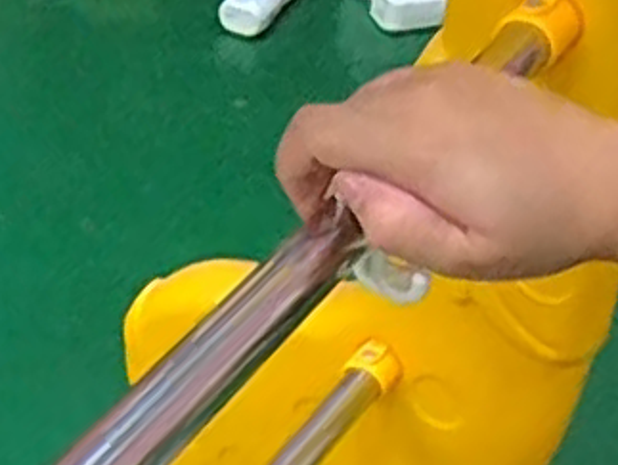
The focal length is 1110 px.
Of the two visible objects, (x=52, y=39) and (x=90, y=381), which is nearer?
(x=90, y=381)

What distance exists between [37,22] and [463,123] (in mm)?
1698

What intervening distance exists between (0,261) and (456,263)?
107.8 cm

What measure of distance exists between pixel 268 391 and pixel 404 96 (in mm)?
447

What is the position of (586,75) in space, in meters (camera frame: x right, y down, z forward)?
(0.136, -0.077, 0.562)

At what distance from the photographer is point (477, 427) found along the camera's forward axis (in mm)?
716

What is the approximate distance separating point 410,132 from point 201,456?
0.581 m

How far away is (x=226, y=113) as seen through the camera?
5.892 ft

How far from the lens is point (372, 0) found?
73.05 inches

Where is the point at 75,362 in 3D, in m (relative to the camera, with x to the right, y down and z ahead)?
(-0.288, 0.161, 1.351)

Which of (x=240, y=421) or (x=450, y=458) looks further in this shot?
(x=240, y=421)

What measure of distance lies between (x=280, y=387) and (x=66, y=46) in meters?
1.252

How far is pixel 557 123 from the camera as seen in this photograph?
38.6cm

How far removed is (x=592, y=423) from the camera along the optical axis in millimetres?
1033

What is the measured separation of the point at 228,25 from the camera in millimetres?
1805

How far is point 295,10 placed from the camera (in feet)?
6.216

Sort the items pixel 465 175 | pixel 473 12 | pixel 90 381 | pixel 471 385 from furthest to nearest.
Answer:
pixel 90 381 → pixel 471 385 → pixel 473 12 → pixel 465 175

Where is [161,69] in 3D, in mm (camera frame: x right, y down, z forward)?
(-245, -270, 1843)

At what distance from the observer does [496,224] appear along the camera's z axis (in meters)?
0.377

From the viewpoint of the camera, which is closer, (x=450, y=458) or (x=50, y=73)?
(x=450, y=458)

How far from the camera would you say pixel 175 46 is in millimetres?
1828

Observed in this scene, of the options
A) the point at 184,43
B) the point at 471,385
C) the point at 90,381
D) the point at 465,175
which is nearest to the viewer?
the point at 465,175

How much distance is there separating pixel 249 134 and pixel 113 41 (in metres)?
0.306
